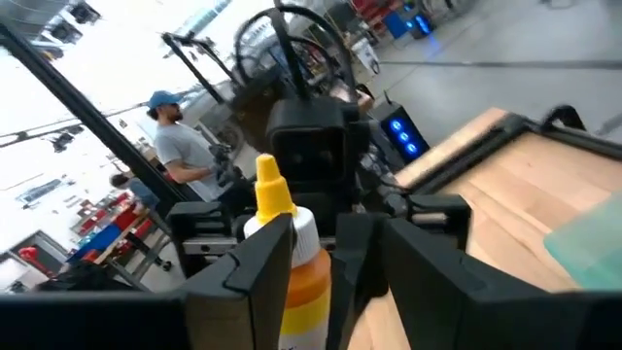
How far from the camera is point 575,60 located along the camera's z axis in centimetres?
226.8

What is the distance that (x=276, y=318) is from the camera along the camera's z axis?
86 mm

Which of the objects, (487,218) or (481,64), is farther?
(481,64)

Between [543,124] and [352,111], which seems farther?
[543,124]

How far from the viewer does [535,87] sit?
7.677 feet

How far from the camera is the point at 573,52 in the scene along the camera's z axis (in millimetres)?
2361

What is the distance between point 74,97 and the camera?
64.0cm

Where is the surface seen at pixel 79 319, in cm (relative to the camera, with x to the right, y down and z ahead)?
(-2.5, 1.6, 3.5)

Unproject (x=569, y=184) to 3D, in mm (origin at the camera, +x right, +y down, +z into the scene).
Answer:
(417, 19, 503)

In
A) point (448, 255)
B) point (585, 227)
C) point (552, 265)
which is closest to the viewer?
point (448, 255)

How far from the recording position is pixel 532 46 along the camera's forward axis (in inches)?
112.99

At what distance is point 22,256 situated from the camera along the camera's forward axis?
10.038 feet

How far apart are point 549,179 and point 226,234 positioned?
0.57 meters

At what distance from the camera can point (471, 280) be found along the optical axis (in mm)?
61

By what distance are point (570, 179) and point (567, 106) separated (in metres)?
0.18

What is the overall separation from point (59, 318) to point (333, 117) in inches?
6.77

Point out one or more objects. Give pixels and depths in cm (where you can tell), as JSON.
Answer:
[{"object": "bottle", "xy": [307, 283], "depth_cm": 11.0}, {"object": "person", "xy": [175, 145]}]

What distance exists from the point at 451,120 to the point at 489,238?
2516 mm
